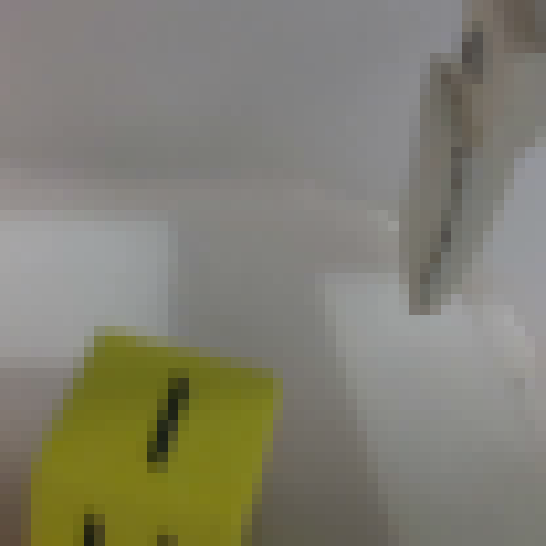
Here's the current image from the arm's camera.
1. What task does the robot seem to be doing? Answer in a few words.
Reaching for a yellow block
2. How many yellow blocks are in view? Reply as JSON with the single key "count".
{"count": 1}
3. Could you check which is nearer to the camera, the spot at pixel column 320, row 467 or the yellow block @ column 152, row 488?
yellow block @ column 152, row 488
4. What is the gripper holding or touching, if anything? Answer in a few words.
Nothing that can be seen
